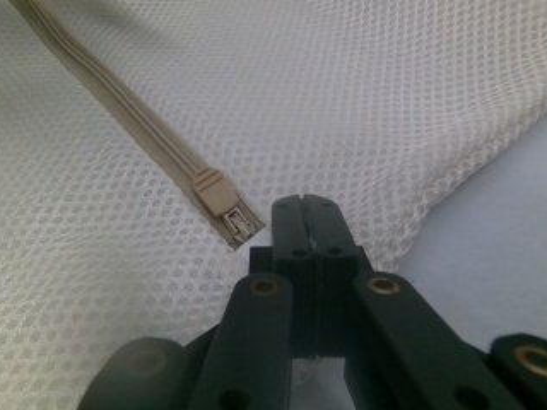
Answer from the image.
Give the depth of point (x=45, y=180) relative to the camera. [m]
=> Around 0.105 m
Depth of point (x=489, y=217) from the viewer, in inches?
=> Around 4.9 in
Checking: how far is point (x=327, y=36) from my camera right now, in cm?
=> Around 17.5 cm
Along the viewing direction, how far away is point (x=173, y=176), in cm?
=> Around 10.9 cm
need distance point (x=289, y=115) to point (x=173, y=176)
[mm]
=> Around 52 mm
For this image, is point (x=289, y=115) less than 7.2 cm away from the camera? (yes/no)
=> No
